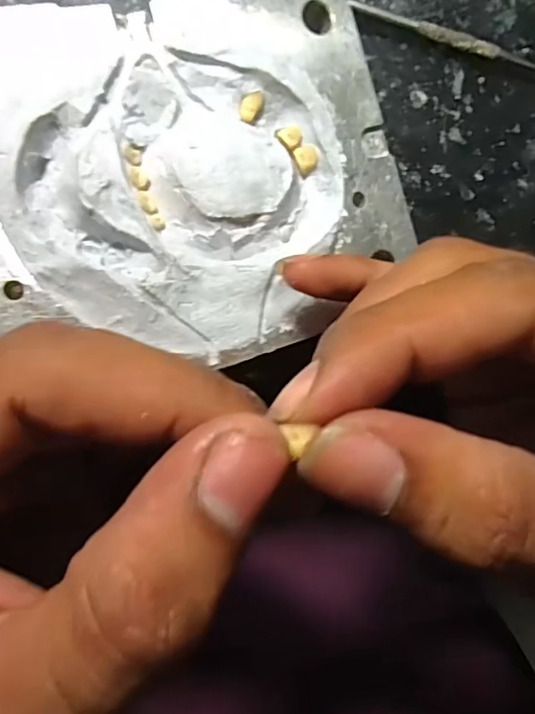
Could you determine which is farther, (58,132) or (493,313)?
(58,132)

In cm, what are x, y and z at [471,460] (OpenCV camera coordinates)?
(3.2, 1.6, 8.3)

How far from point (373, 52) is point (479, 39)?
0.143 feet

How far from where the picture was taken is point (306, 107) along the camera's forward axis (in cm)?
16.4

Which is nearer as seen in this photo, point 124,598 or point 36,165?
point 124,598

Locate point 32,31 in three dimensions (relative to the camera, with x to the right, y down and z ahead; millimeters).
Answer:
(-63, -88, 145)

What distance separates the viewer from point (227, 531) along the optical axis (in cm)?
8.0

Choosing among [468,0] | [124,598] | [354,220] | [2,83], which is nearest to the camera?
[124,598]

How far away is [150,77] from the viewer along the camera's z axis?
5.94 inches

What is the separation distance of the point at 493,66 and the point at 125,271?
17.4 cm

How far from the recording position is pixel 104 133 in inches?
5.84

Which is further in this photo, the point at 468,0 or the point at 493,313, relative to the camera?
the point at 468,0

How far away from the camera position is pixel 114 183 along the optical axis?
5.79 inches

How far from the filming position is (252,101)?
0.162 m

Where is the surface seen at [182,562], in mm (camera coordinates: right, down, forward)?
(-12, 28, 76)

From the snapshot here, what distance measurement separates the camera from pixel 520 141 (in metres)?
0.211

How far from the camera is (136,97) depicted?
15.2 centimetres

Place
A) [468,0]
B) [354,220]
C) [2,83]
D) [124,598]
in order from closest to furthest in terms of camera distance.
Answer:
1. [124,598]
2. [2,83]
3. [354,220]
4. [468,0]

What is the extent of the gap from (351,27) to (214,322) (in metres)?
0.107

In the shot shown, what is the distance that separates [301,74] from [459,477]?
136mm

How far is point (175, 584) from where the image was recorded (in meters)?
0.074

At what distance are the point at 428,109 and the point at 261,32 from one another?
84 millimetres

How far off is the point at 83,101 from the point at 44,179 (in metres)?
0.024
